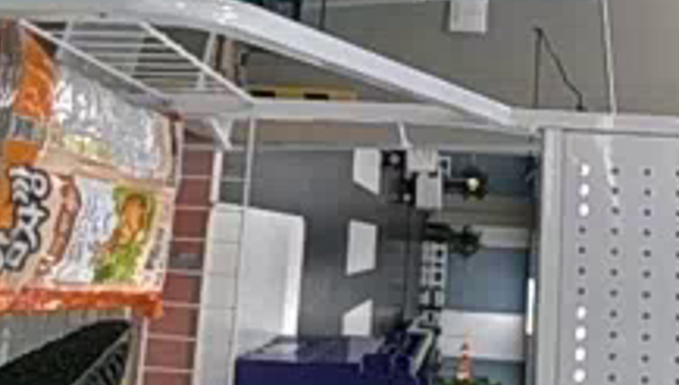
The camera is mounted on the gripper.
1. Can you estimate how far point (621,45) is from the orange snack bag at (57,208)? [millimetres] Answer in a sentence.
My estimate is 2062 mm.
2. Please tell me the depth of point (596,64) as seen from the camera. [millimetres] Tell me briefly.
Somewhere near 2063 mm.
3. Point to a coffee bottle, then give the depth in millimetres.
I don't see a coffee bottle.
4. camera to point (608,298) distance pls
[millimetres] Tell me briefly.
Roughly 517 mm.
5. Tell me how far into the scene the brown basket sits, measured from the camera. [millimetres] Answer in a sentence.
I can't spot any brown basket.
